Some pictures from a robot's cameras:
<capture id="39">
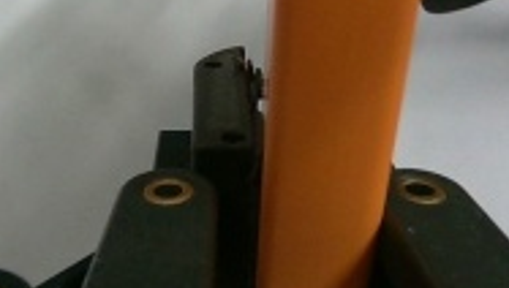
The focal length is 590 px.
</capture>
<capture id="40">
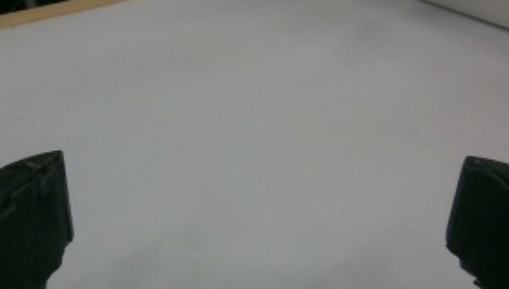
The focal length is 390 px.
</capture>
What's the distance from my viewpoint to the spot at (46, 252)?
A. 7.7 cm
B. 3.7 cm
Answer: A
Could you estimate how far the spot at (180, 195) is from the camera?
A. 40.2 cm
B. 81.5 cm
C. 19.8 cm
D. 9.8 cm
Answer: C
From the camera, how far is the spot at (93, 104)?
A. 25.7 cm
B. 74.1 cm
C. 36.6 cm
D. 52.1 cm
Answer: A
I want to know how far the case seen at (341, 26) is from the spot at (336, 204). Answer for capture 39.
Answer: 2.2 cm
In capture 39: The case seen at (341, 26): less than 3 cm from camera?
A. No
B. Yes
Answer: A
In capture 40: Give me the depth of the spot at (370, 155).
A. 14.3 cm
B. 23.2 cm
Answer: B
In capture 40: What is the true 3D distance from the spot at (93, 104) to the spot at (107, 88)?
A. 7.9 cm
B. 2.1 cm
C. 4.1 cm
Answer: B
